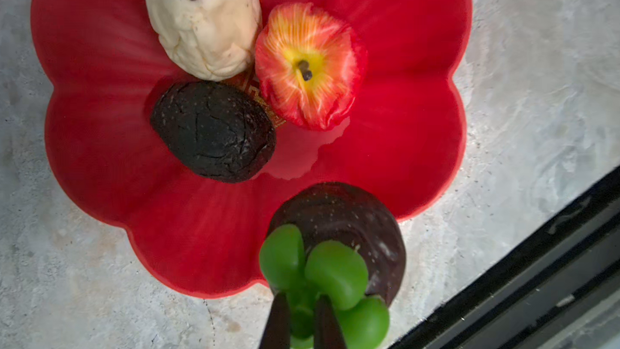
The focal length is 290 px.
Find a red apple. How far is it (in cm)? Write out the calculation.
Location: (310, 52)
Opposite edges: (256, 40), (357, 92)
Apparent size = sqrt((357 - 256)^2 + (92 - 40)^2) = 114 px
Physical size ≈ 5.9 cm
Distance = focal length * physical size / apparent size = 290 * 5.9 / 114 = 15.0 cm
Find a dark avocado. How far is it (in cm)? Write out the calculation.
Location: (213, 127)
Opposite edges: (171, 86), (258, 170)
Apparent size = sqrt((258 - 171)^2 + (170 - 86)^2) = 121 px
Physical size ≈ 7.3 cm
Distance = focal length * physical size / apparent size = 290 * 7.3 / 121 = 17.5 cm
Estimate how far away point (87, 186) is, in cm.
18.1
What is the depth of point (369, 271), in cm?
10.2
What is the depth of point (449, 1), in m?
0.164
